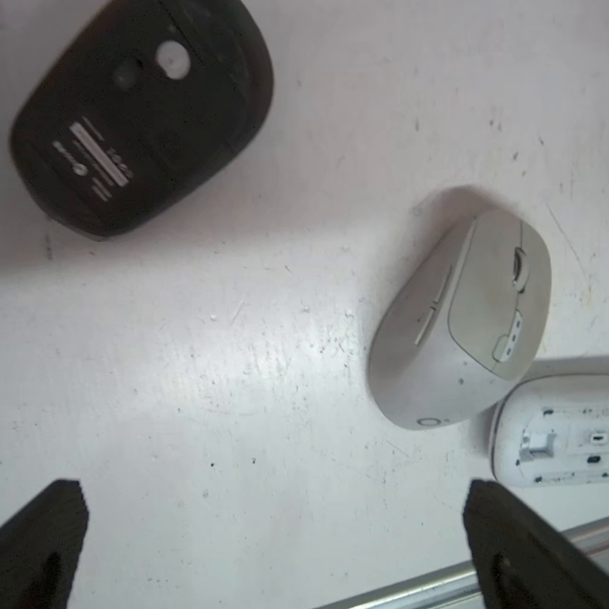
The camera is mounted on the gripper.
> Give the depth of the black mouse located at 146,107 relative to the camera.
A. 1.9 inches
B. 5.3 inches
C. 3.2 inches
B
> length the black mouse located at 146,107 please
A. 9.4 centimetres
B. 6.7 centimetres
A
